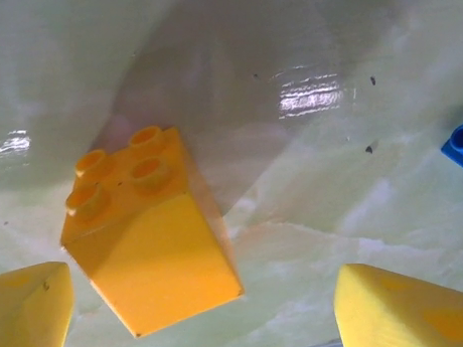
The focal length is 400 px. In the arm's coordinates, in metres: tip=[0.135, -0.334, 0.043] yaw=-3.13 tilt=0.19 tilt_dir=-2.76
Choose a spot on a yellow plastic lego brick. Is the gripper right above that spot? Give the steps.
Yellow plastic lego brick: at (143, 230)
Spot straight below the gripper: (202, 257)
Error right in the picture ~ -0.014 m
Error up in the picture ~ 0.010 m
Picture right, in the arm's axes = (cos(yaw), sin(yaw)) = (cos(-3.13), sin(-3.13)) = (-1.000, -0.012)
Picture up, in the arm's axes = (-sin(yaw), cos(yaw)) = (0.012, -1.000)
Move = error right * picture right + error up * picture up = -0.014 * (-1.000, -0.012) + 0.010 * (0.012, -1.000) = (0.014, -0.010) m
Target = tip + move = (0.135, -0.334) + (0.014, -0.010) = (0.149, -0.344) m
Distance to move = sqrt(0.014**2 + (-0.010)**2) = 0.017 m
Lined up (within 0.02 m)? 0.017 < 0.02, so yes
